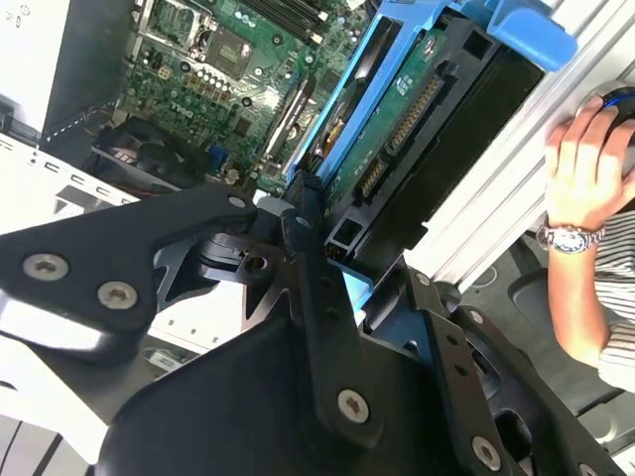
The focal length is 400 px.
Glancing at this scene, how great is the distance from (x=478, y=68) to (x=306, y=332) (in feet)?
0.251

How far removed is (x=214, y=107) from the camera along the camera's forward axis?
1.480ft

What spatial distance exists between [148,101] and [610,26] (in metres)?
0.513

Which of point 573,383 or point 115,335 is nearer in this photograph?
point 115,335

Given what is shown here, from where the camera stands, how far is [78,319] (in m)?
0.060

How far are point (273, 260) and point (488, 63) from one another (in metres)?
0.077

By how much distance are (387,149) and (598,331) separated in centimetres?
69.2

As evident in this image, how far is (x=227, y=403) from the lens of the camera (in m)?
0.062

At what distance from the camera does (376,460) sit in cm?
6.3

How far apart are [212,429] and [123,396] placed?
1.6 cm

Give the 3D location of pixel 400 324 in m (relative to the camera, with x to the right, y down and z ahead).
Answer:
(0.024, 0.025, 0.111)

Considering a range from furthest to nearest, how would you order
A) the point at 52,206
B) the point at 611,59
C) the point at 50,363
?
the point at 52,206
the point at 611,59
the point at 50,363

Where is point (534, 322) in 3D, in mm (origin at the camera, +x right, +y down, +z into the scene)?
(388, 154, 693)

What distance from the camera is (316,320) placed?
0.078m

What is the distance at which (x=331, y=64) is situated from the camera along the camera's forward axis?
42.2cm

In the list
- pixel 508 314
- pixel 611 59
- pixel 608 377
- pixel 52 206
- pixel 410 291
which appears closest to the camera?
pixel 410 291

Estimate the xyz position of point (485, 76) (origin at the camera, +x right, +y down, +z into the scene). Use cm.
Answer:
(4.2, -4.0, 9.7)

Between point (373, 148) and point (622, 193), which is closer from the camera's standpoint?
point (373, 148)

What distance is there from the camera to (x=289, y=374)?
0.237ft

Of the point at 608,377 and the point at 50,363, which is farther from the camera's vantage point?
the point at 608,377

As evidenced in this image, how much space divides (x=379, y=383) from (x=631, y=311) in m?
0.960

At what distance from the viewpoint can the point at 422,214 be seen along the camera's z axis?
118 millimetres

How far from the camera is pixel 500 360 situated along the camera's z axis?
0.343 feet
